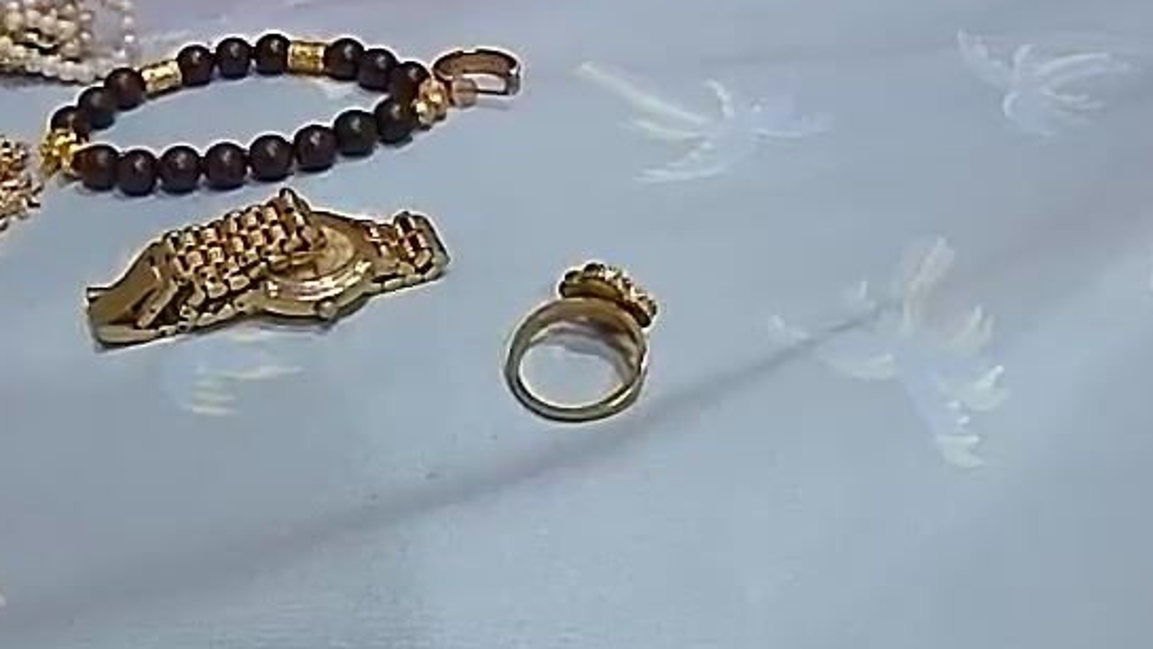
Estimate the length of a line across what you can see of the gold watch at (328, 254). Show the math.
Real size ≈ 5.3 cm
Opposite edges: (117, 277), (443, 243)
Size in pixels = √((443 − 117)² + (277 − 243)²) = 328 px
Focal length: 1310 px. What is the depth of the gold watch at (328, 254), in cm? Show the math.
Depth = focal length × real size ÷ size in pixels = 1310 × 5.3 ÷ 328 = 21.2 cm
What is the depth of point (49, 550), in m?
0.168
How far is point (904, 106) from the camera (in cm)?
25.1
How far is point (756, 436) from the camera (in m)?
0.182
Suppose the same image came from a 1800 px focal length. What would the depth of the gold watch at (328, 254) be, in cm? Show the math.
Depth = focal length × real size ÷ size in pixels = 1800 × 5.3 ÷ 328 = 29.1 cm
